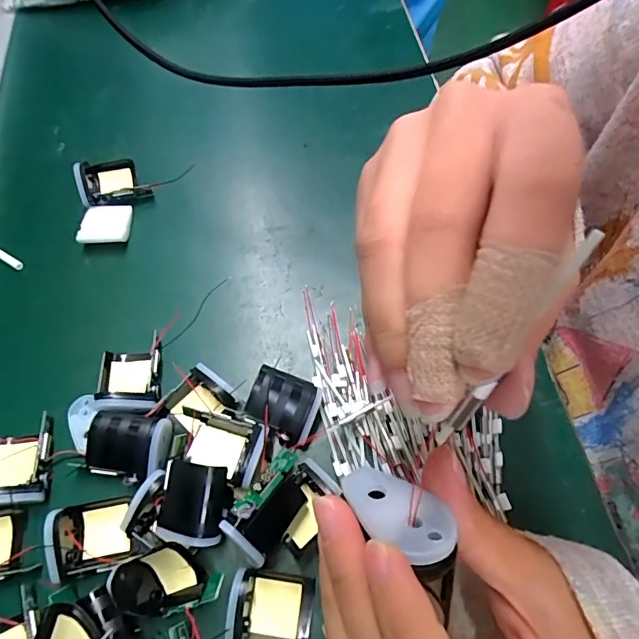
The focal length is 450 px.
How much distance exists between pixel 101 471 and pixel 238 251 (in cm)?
17.3

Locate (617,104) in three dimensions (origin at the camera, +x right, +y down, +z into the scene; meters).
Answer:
(0.149, -0.107, 0.226)

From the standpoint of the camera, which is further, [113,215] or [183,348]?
[113,215]

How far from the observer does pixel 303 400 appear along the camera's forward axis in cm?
26.9

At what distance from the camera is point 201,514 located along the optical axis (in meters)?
0.23

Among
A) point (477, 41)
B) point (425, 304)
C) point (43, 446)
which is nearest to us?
point (425, 304)

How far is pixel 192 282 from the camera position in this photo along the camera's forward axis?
0.33m

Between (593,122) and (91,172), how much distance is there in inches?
13.67

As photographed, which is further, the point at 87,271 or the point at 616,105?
the point at 87,271

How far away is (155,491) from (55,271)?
0.18 meters

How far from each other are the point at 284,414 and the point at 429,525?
0.511 ft

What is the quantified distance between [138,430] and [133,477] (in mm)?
26

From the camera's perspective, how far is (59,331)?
311 millimetres

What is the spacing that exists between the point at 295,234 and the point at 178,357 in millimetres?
126

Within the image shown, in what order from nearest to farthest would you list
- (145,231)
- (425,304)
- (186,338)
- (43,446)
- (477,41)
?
(425,304), (43,446), (186,338), (145,231), (477,41)

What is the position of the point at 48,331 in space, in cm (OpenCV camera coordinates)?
(-18.7, 0.8, 31.1)

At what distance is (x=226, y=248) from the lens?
0.34 metres

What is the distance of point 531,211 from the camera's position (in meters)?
0.09

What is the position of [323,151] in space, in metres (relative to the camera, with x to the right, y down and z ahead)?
(0.004, -0.144, 0.388)

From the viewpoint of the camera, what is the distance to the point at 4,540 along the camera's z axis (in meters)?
0.25

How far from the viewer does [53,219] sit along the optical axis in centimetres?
33.9

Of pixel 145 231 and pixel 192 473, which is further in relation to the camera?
pixel 145 231

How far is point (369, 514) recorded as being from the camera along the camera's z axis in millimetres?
126
